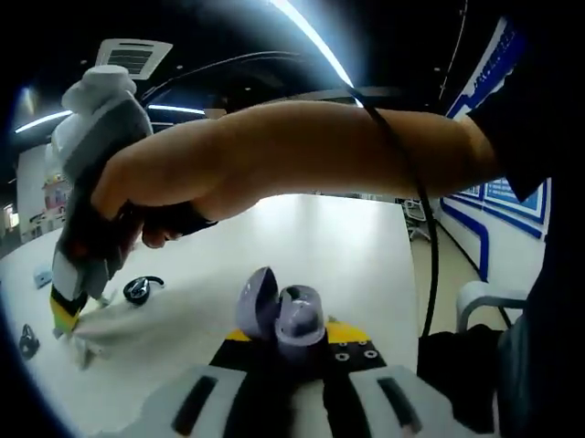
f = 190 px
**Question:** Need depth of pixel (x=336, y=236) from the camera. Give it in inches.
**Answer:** 12.3 inches.

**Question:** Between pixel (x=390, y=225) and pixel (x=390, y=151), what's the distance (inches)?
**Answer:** 13.0 inches.

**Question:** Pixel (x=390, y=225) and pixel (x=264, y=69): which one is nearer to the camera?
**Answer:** Pixel (x=390, y=225).

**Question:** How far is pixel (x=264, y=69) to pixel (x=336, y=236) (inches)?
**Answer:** 137.2 inches.

